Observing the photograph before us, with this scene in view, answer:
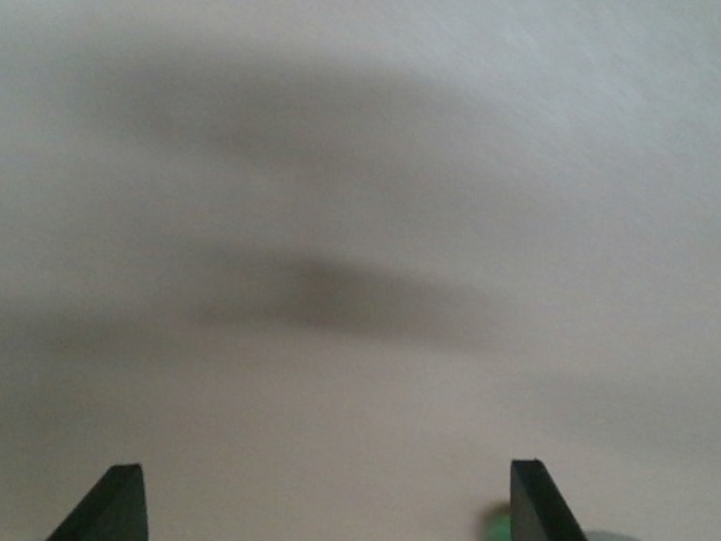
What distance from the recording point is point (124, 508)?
5.49 inches

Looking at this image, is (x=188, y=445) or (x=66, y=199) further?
(x=188, y=445)

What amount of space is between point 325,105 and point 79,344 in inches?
6.44

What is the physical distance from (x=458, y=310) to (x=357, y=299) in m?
0.045

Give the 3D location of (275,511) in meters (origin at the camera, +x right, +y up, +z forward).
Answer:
(-0.043, -0.122, 0.319)

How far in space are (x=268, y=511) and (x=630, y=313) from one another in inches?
7.88

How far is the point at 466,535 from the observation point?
315mm

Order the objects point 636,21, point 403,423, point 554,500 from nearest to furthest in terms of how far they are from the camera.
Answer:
point 554,500
point 636,21
point 403,423

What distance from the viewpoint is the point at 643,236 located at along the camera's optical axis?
0.854 ft

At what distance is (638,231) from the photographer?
0.260m

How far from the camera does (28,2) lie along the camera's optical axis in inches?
9.81

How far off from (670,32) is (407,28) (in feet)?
0.334

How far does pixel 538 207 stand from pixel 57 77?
0.210 m

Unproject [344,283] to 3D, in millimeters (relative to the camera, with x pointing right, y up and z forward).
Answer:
(-7, -6, 278)

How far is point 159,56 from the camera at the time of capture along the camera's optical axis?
0.827ft

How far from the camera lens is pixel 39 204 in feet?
0.908

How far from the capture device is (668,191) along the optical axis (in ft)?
0.831

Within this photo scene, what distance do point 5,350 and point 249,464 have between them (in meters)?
0.130

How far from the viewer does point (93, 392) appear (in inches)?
12.03

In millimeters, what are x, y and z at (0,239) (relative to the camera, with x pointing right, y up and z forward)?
(-164, 14, 284)

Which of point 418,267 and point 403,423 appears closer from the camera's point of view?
point 418,267

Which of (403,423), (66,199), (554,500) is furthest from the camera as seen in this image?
(403,423)

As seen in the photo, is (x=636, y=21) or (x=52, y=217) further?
(x=52, y=217)
